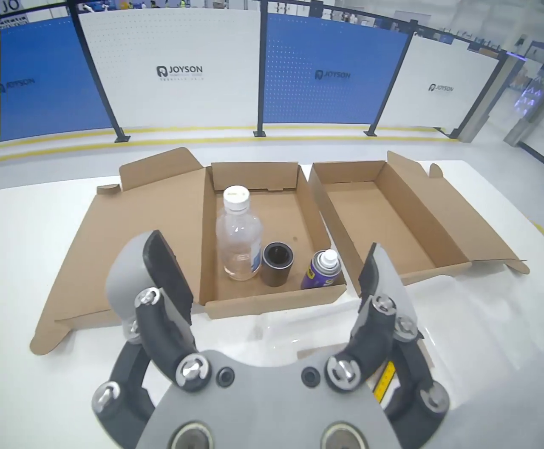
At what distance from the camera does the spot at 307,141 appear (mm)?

Approximately 2299 millimetres.

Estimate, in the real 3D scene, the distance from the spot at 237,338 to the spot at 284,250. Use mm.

My estimate is 154 millimetres.

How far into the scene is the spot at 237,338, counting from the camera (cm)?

I'd estimate 30.8 centimetres.

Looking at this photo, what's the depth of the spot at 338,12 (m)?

Depth: 1.687 metres.

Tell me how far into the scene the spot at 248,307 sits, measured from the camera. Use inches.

11.7 inches.

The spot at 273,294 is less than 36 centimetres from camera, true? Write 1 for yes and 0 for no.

1

